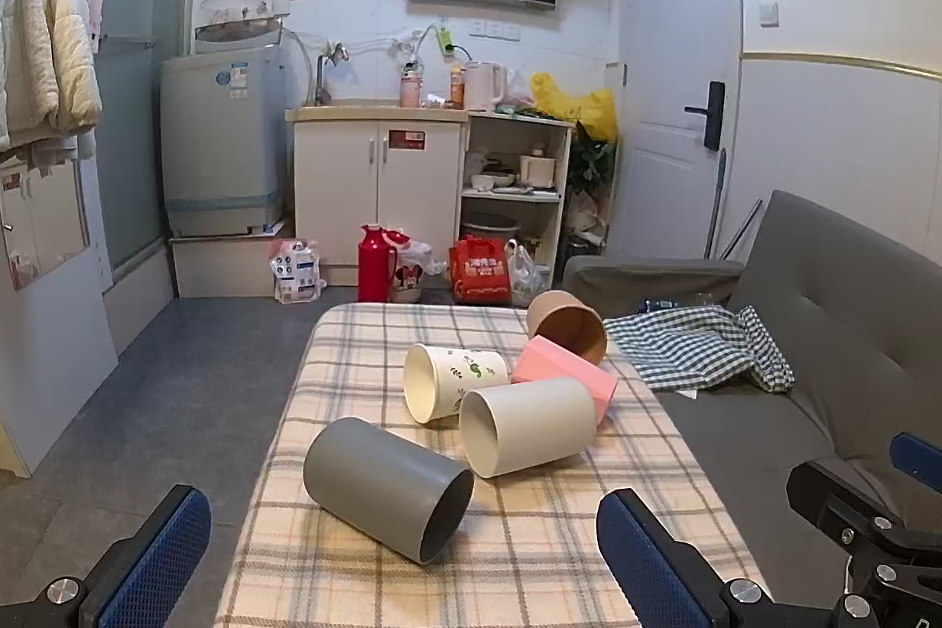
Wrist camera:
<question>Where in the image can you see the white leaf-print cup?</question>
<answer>column 451, row 381</answer>
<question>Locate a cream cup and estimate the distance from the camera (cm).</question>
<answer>column 531, row 427, 34.6 cm</answer>
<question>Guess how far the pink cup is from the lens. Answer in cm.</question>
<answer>42.6 cm</answer>
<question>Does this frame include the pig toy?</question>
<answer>Nope</answer>
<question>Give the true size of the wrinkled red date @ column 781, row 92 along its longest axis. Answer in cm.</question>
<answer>Wrinkled red date not found</answer>
